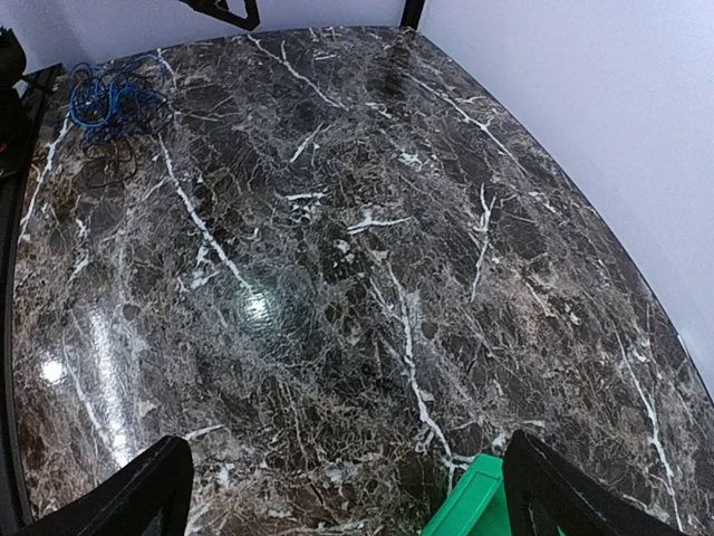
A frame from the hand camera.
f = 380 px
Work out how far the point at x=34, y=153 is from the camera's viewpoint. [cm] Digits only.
37
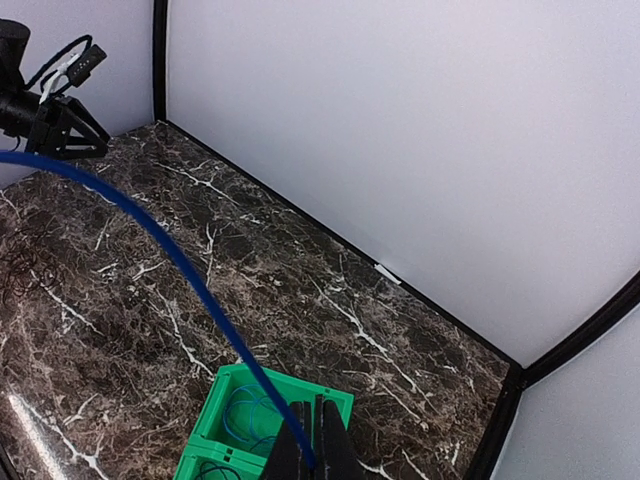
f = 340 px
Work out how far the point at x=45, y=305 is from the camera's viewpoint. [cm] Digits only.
45
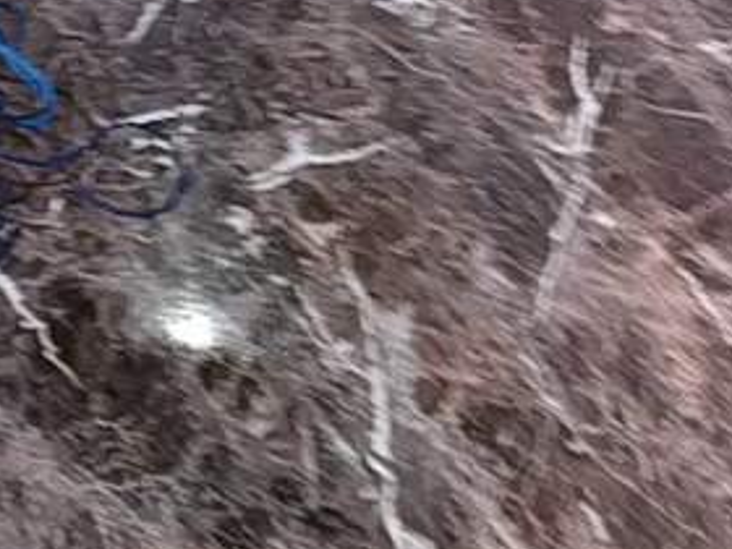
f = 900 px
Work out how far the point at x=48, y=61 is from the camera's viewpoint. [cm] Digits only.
42
